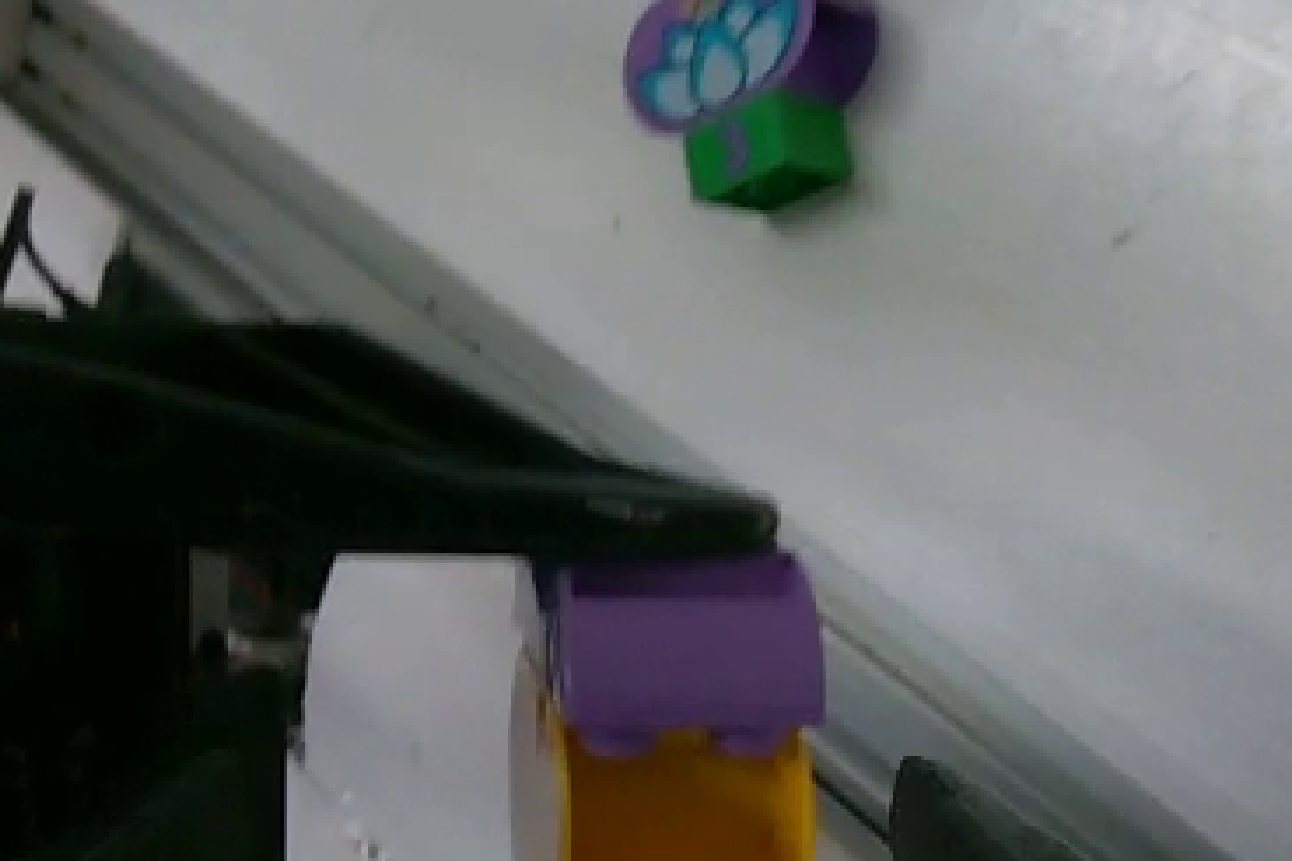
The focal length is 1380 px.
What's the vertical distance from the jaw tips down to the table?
22.0 cm.

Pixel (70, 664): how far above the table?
24.1 cm.

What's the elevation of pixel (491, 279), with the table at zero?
0.0 cm.

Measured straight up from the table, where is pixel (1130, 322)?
0.0 cm.

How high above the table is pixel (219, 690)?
21.3 cm.

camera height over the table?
32.4 cm.

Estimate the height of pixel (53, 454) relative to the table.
25.7 cm.

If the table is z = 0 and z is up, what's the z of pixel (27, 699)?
24.9 cm.

